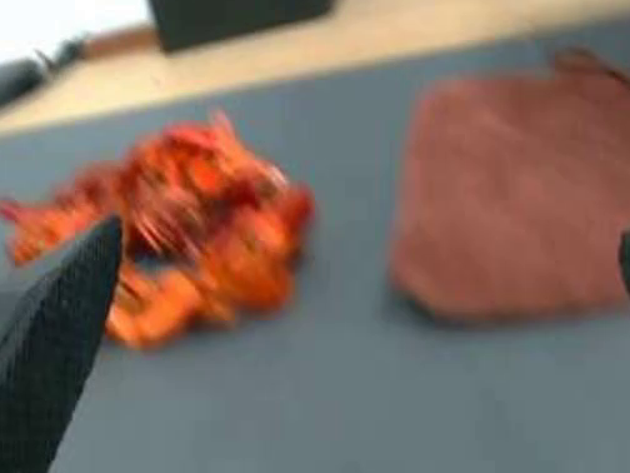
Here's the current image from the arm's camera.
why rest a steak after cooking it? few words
So it keeps more juice
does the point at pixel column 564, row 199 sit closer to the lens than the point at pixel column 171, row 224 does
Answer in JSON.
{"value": true}
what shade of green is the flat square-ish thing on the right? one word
Brown
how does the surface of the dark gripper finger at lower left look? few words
Finely textured, ribbed-looking
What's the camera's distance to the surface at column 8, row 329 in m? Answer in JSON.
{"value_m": 0.088}
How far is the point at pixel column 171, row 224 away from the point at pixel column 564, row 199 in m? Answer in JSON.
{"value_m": 0.208}
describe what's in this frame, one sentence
A blurry view of a dark grey surface with a tangled orange-red pile on the left, a flat reddish-brown square-ish piece on the right, and dark gripper parts at the edges.
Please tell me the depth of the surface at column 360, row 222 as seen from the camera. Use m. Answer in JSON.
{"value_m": 0.341}
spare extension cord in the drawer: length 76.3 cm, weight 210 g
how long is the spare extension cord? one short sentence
The spare extension cord is 76.3 cm long.
